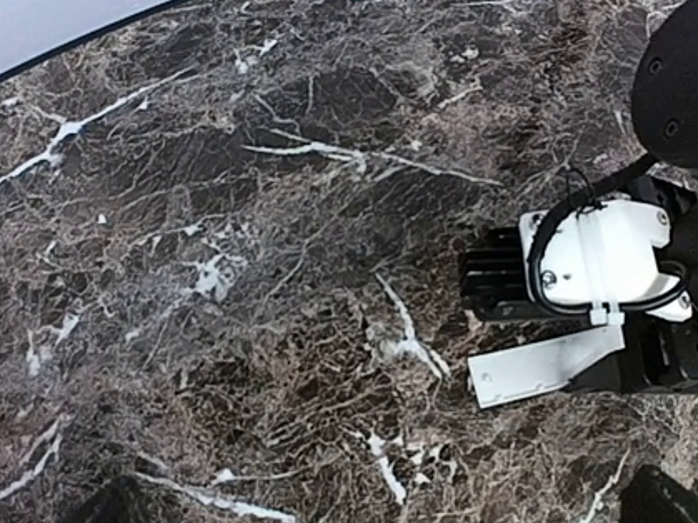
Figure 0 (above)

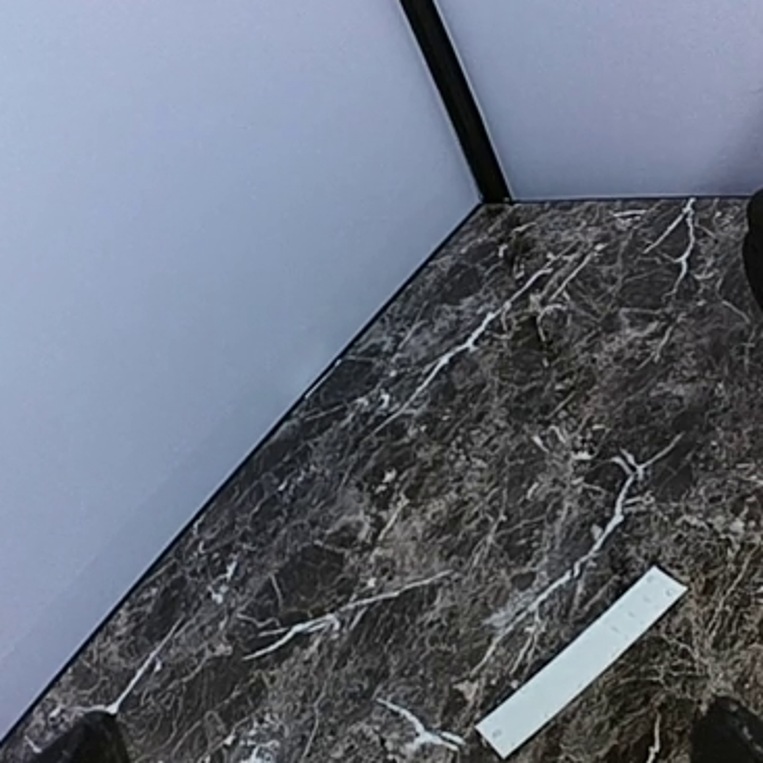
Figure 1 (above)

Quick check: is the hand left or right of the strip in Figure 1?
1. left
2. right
1.
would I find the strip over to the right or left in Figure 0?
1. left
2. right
2.
